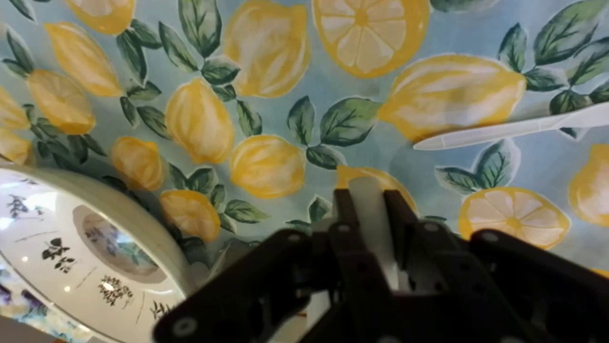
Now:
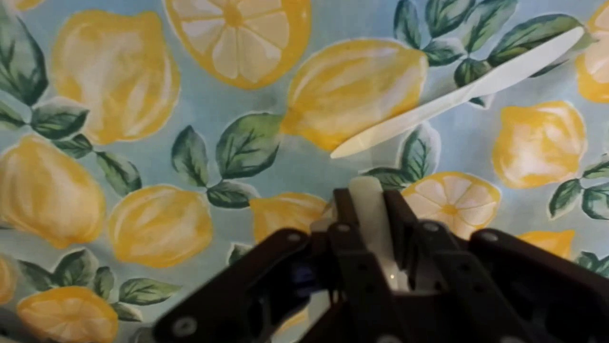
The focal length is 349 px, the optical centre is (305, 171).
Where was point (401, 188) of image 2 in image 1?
[471, 191]
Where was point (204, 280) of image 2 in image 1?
[287, 217]
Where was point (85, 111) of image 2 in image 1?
[238, 69]
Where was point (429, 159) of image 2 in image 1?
[505, 172]
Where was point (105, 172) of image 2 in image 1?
[239, 116]
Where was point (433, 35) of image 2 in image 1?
[537, 63]
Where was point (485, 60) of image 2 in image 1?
[587, 95]
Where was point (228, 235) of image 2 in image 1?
[314, 187]
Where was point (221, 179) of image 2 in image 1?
[320, 143]
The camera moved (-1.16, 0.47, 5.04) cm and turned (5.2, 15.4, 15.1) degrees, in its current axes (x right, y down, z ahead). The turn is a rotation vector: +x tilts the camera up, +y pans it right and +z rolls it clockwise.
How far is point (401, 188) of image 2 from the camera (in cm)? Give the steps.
Same point in image 1: (471, 191)
Lens distortion: small
Corrected for the turn = (471, 191) rotated by (-5.2, -15.4, -15.1) degrees = (372, 191)
Parallax in x = 372 - 401 = -29 px
Pixels from centre = 372 - 305 = 67 px
Depth = (focal length * move right - pixels from centre * move ahead) / parallax = (349 * (-1.16) - 67 * 5.04) / (-29) = (-404.84 - 337.68) / (-29) = -742.52 / (-29) = 25.6 cm
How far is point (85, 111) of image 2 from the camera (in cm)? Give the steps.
Same point in image 1: (238, 69)
Lens distortion: small
Corrected for the turn = (238, 69) rotated by (-5.2, -15.4, -15.1) degrees = (113, 129)
Parallax in x = 113 - 85 = 28 px
Pixels from centre = 113 - 305 = -192 px
Depth = (focal length * move right - pixels from centre * move ahead) / parallax = (349 * (-1.16) - (-192) * 5.04) / 28 = (-404.84 - (-967.68)) / 28 = 562.84 / 28 = 20.1 cm
